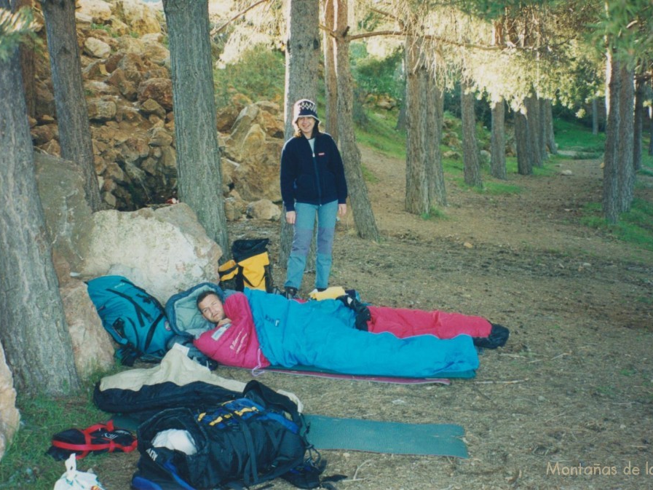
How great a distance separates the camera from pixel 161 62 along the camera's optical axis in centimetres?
1387

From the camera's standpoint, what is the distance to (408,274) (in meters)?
8.62

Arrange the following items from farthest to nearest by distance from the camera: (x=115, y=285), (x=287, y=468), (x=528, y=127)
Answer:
1. (x=528, y=127)
2. (x=115, y=285)
3. (x=287, y=468)

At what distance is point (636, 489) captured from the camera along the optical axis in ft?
11.6

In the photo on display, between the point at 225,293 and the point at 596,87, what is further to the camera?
the point at 596,87

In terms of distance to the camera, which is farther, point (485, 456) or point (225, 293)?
point (225, 293)

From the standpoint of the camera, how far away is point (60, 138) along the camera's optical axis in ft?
25.5

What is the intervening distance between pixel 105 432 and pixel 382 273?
5104mm

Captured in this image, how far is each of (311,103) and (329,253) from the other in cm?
143

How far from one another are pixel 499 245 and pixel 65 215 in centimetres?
787

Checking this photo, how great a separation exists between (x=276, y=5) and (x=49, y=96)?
4.31 metres

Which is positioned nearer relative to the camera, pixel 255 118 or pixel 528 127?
pixel 255 118

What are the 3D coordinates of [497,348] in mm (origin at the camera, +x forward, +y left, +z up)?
(5806, -1429, -864)

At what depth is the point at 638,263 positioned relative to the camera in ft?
35.8

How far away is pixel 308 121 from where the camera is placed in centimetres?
643

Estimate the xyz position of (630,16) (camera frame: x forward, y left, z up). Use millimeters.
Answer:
(3856, -1692, 1271)

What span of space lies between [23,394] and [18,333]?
0.40m

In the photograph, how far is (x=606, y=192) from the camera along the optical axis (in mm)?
14186

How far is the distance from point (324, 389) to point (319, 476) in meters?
1.27

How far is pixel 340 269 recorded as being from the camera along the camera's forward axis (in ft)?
28.1

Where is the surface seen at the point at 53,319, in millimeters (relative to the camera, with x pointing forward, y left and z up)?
(4333, 1691, -460)

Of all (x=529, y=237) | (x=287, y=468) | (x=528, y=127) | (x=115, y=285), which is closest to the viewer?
(x=287, y=468)

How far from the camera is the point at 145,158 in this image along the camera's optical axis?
11.6 m
